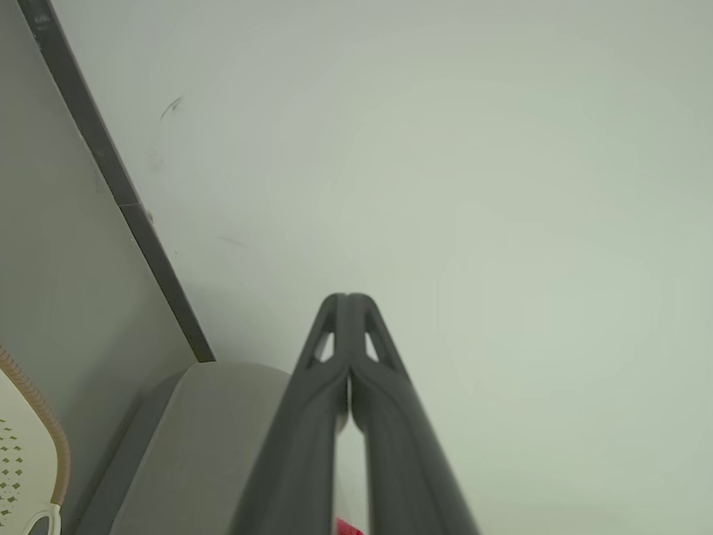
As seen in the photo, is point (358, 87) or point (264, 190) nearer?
point (358, 87)

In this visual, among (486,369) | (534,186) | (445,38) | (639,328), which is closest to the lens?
(445,38)

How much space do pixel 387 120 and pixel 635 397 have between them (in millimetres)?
542

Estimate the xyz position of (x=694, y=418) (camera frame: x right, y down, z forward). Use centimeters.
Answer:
(52.2, 23.3, 62.7)

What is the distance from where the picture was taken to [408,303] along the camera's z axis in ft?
1.908

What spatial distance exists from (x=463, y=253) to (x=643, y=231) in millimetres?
203

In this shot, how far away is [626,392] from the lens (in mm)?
609

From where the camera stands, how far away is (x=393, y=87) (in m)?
0.440

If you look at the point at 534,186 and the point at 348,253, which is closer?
the point at 534,186

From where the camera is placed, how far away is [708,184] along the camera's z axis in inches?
17.66

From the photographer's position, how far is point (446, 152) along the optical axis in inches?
18.32

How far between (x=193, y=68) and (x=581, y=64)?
0.403 meters

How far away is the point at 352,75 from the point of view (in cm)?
43.9

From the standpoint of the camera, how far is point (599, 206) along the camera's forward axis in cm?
46.6

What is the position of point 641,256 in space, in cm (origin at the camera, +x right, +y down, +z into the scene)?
(33.6, -1.3, 49.1)

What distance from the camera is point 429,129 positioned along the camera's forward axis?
45.6cm

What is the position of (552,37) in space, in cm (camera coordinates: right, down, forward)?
(18.7, -21.9, 40.0)

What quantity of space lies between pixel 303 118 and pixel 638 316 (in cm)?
48.4

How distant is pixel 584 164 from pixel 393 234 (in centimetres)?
22.2

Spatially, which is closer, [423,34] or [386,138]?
[423,34]

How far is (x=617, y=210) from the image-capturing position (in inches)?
18.44

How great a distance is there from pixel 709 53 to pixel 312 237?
45.6 cm

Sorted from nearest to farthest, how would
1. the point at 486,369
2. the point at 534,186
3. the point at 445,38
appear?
the point at 445,38, the point at 534,186, the point at 486,369
